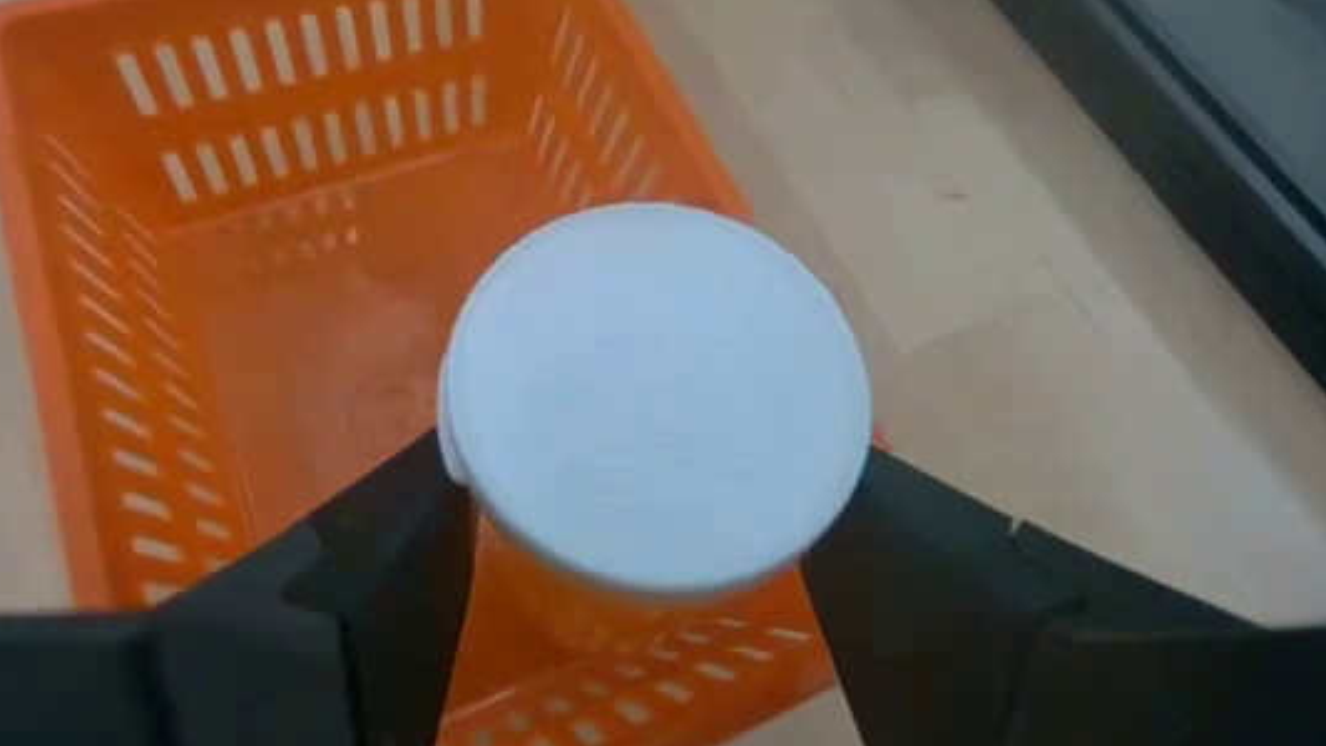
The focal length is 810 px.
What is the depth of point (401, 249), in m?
0.190
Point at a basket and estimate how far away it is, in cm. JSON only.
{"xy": [292, 130], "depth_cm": 17.9}
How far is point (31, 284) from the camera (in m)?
0.117
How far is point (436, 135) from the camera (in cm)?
19.7
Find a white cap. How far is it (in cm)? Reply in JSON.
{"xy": [658, 389], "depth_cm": 8.9}
